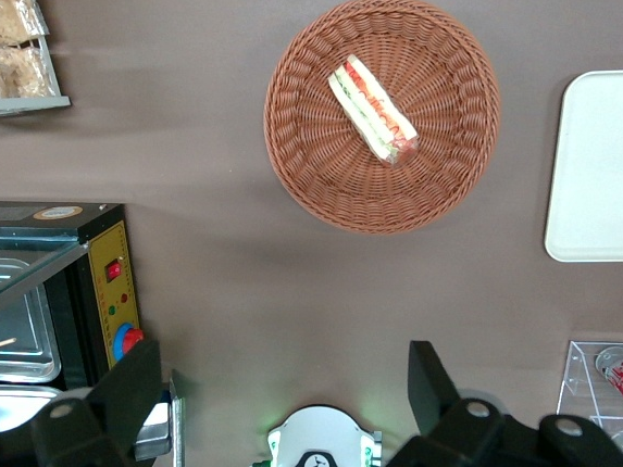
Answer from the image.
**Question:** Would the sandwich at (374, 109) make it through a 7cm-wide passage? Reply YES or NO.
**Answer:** YES

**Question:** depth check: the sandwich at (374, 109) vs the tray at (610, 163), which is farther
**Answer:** tray

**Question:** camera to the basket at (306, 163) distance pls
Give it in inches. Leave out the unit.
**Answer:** 23.1

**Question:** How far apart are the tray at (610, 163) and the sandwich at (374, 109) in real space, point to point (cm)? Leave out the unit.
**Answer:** 34.9

